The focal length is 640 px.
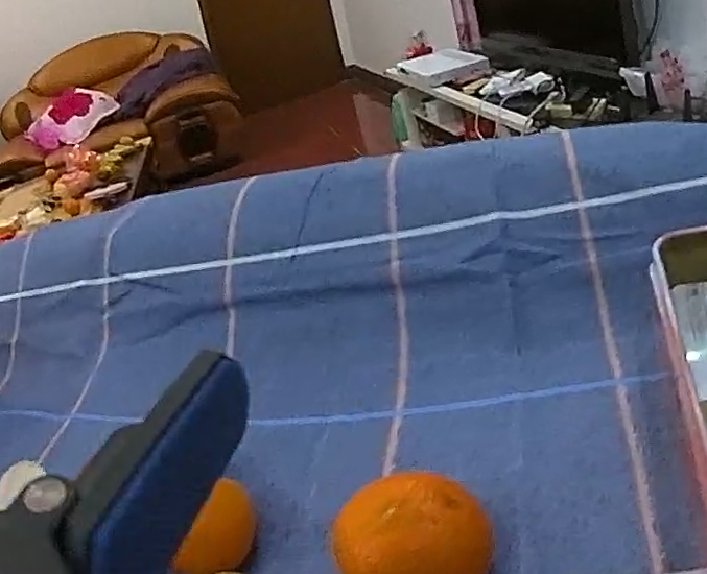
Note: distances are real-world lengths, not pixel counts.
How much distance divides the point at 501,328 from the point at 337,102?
3.963m

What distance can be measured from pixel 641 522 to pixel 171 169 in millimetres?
3275

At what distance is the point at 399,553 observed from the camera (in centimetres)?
17.0

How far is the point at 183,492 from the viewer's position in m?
0.093

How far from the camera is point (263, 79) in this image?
425.4 cm

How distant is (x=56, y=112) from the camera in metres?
3.225

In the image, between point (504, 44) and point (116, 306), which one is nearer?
point (116, 306)

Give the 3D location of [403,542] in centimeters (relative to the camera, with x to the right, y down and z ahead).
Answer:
(1.1, 7.2, 17.1)

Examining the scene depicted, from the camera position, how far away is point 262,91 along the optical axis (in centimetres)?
428.7

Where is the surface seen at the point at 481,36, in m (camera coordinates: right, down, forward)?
(0.415, -0.840, 1.998)

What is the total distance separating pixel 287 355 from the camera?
1.004 feet

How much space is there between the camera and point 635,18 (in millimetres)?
1422

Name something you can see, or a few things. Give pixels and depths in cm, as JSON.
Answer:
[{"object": "whole orange", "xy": [411, 540], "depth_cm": 17.1}, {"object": "blue checked cloth", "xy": [485, 297], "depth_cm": 28.2}]

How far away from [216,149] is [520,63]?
1.896 meters

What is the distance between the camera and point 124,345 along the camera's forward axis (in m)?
0.350

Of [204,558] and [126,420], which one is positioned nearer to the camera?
[204,558]

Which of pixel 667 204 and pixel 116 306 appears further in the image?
pixel 116 306

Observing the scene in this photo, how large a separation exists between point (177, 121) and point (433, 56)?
60.55 inches
